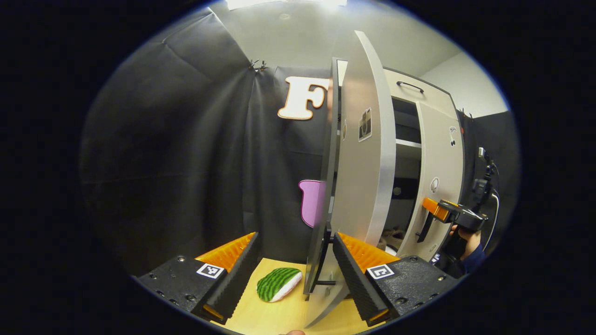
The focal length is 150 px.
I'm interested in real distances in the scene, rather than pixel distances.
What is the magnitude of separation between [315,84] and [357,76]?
24.85 inches

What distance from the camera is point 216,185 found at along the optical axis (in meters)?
0.523

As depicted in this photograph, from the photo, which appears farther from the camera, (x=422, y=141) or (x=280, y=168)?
(x=280, y=168)

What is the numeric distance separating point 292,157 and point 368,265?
2.221 ft

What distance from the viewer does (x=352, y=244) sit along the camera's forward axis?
11.6 cm

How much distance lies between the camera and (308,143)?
2.350ft

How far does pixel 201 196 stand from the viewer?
0.436 metres

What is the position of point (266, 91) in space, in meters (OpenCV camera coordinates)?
(-0.184, -0.501, 0.725)

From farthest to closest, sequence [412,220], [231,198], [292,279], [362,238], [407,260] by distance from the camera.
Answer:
[231,198]
[292,279]
[412,220]
[362,238]
[407,260]

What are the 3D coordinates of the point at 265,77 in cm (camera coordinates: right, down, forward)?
(-20.1, -62.7, 72.2)

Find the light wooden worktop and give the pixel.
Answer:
(260, 313)

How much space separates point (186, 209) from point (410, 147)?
0.705 meters

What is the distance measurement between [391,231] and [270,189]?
2.063 feet

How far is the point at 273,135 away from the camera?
2.405 feet

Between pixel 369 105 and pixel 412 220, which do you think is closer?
pixel 369 105

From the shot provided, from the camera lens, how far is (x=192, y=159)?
386 millimetres

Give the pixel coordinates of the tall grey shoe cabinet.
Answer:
(418, 92)

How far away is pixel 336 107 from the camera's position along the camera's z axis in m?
0.346

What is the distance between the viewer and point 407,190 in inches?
23.65
